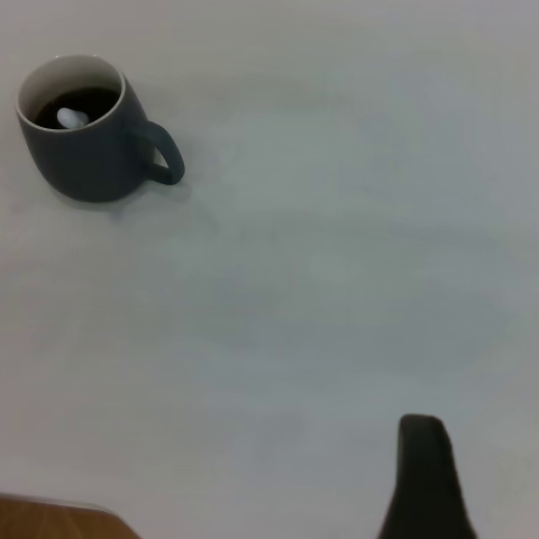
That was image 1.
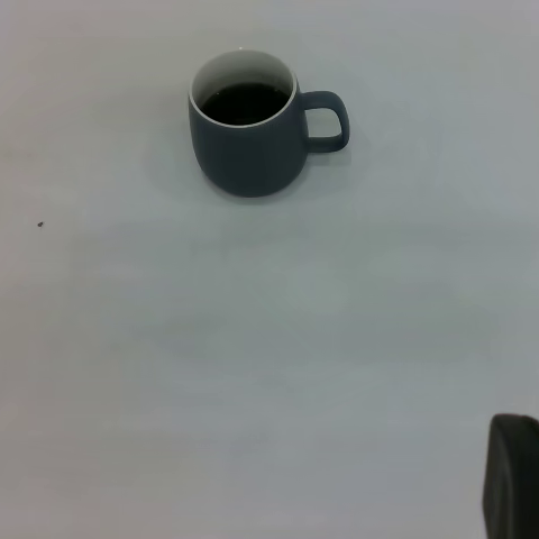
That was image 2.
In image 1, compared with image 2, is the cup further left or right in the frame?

left

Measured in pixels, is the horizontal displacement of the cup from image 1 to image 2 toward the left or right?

right

